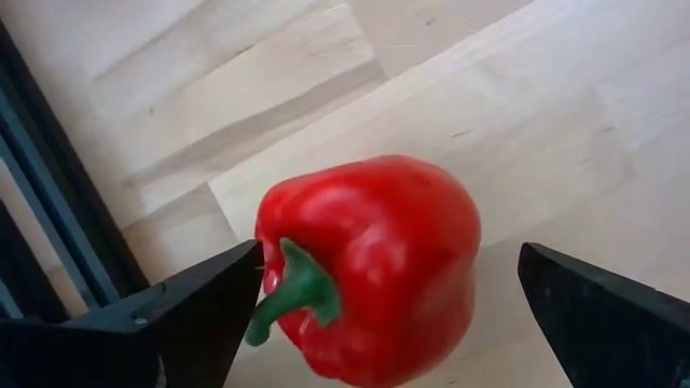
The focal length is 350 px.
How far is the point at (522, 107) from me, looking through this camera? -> 0.164 m
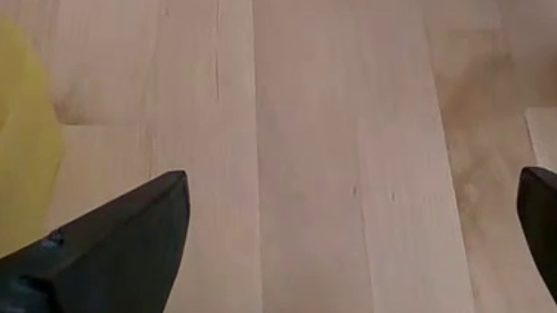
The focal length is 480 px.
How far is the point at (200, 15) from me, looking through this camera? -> 0.248 m
